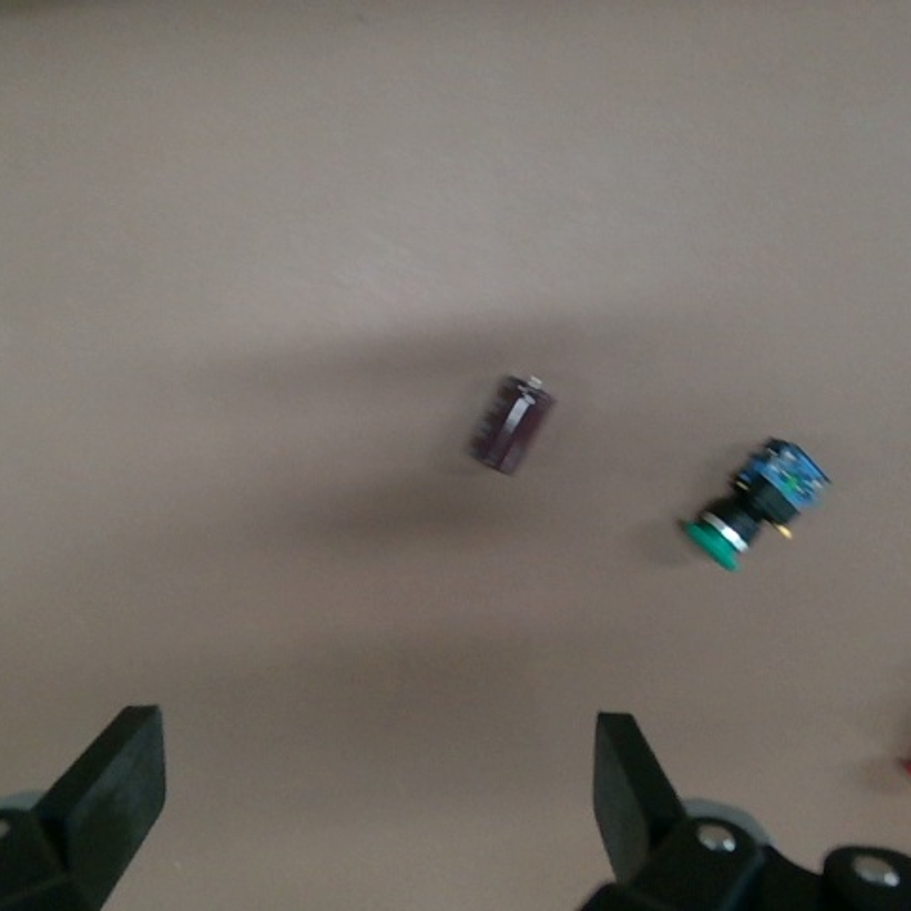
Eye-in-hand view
Question: Would shifting the dark cylinder at <509, 424> to the right, in the camera's view, reduce its clearance from the green-capped button at <746, 515>? Return JSON.
Answer: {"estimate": "yes"}

Question: With a barrier placed midway between the dark cylinder at <509, 424> and the green-capped button at <746, 515>, which side of it in the image, right or left, would the arm reach to grab the dark cylinder at <509, 424>? Return JSON.
Answer: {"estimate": "left"}

